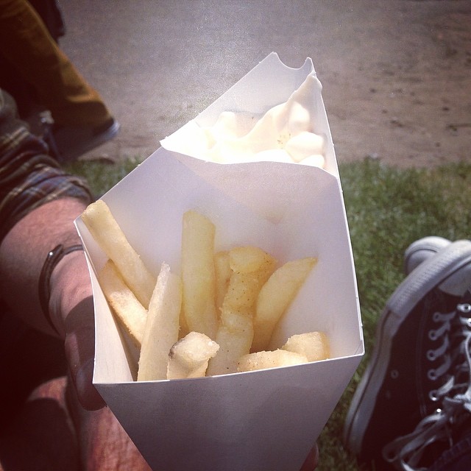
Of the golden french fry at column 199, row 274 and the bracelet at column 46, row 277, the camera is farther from the bracelet.
